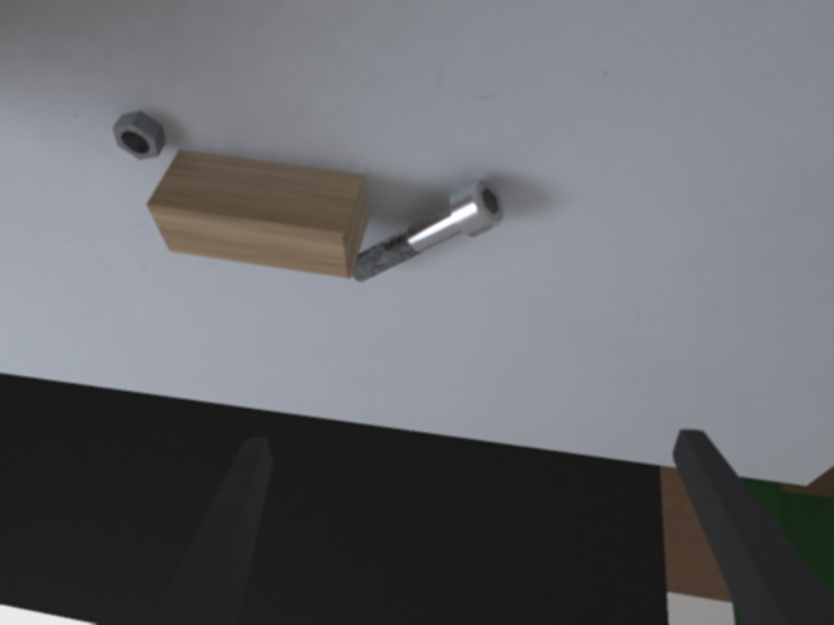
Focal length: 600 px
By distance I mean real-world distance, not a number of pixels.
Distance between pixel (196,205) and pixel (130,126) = 31 millimeters
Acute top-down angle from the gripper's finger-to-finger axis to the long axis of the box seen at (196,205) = 2 degrees
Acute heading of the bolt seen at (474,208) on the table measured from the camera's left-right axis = 44 degrees
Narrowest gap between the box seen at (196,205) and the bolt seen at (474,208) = 5 millimeters
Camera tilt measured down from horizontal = 34 degrees
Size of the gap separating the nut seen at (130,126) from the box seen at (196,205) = 4 millimeters
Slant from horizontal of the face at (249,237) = 0 degrees
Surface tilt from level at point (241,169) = 90 degrees
